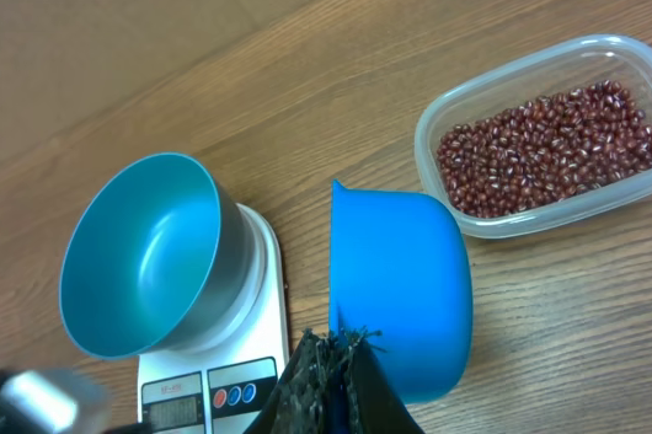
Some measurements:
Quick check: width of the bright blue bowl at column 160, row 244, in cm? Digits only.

16.5

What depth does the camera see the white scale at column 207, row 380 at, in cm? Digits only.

33.7

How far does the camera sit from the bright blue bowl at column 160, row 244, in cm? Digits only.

38.7

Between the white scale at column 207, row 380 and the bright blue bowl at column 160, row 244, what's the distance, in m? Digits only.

0.137

